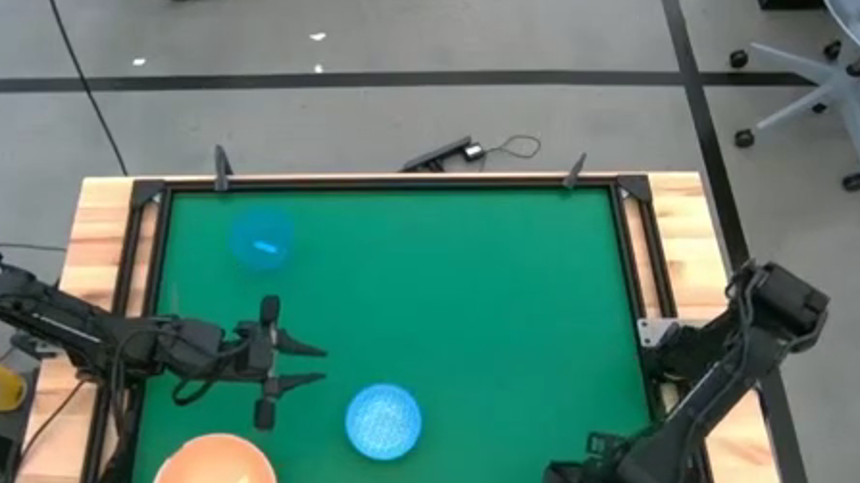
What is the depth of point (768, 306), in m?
0.669
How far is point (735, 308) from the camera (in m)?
0.672
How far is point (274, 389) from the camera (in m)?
0.842
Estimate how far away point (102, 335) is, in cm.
78.1
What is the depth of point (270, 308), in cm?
86.7
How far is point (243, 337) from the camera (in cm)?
82.4
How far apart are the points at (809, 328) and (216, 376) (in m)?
0.717
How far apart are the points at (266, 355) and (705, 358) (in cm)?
61.2
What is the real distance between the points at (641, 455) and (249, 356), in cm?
48.2
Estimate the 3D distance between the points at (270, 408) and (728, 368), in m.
0.552
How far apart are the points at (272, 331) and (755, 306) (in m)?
0.612
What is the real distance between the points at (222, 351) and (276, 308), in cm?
9.4
